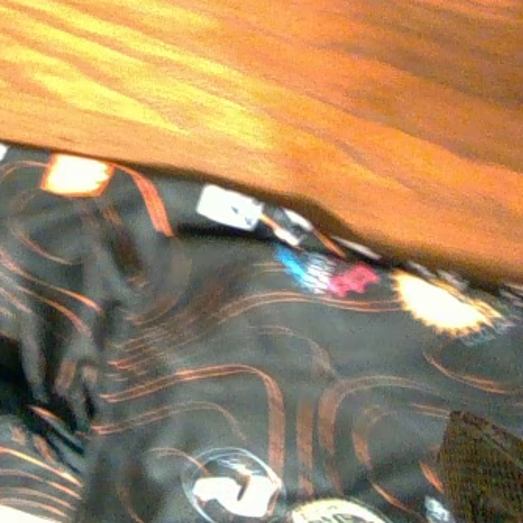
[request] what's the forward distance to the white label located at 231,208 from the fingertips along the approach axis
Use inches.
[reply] approximately 5.8 inches
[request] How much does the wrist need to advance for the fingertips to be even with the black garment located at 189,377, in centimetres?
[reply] approximately 11.7 centimetres
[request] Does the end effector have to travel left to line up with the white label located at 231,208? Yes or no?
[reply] no
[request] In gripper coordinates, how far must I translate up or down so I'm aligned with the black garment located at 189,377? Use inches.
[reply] 2.7 inches down
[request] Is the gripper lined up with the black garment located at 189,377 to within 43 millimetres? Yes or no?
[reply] no
